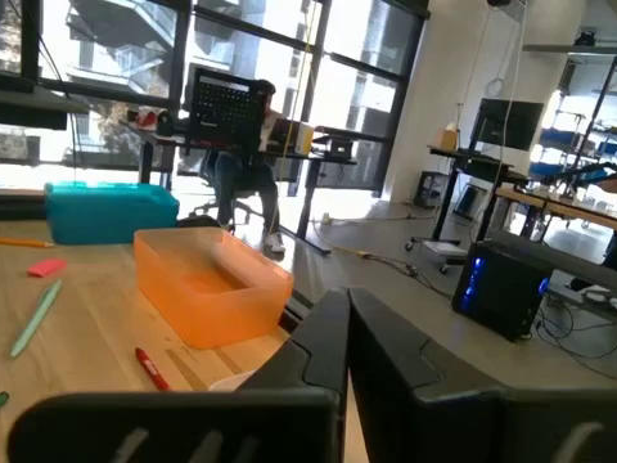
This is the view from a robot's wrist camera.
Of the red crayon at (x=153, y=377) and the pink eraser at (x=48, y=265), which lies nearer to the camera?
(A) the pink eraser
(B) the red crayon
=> B
